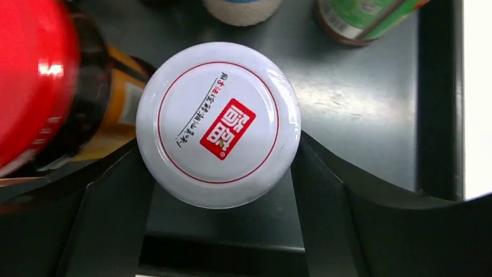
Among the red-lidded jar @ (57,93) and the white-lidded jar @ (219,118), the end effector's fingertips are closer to the white-lidded jar.
